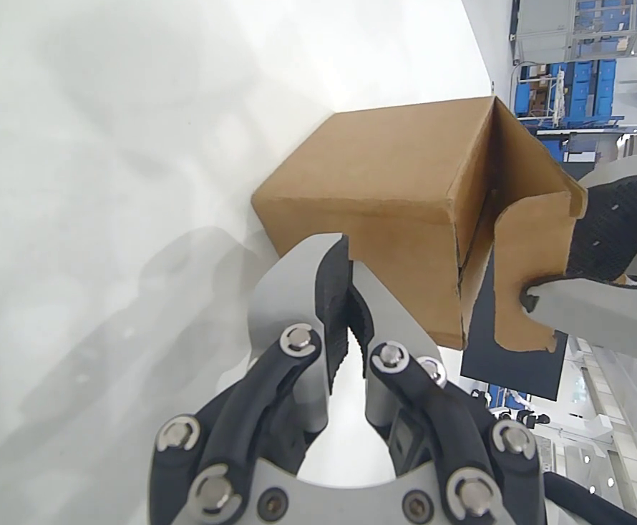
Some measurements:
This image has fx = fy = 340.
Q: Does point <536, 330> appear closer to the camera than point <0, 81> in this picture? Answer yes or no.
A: no
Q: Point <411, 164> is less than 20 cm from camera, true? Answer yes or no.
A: yes
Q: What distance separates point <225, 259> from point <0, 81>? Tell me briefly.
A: Around 8.0 cm, point to point.
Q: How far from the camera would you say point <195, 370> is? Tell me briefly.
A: Close to 12.9 cm.
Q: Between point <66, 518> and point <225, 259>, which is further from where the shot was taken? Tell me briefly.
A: Point <225, 259> is further.
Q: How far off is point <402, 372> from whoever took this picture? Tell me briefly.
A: Around 8.1 cm.
